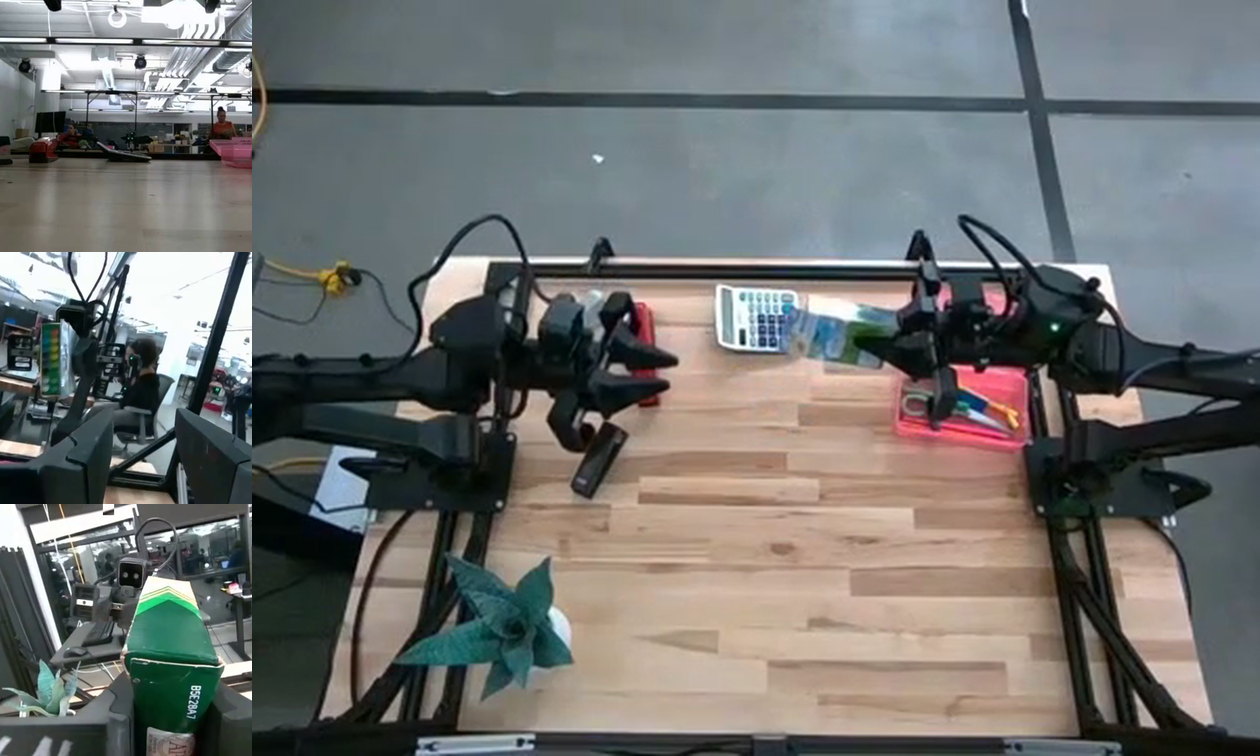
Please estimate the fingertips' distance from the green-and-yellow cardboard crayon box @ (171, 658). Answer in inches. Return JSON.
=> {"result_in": 1.8}
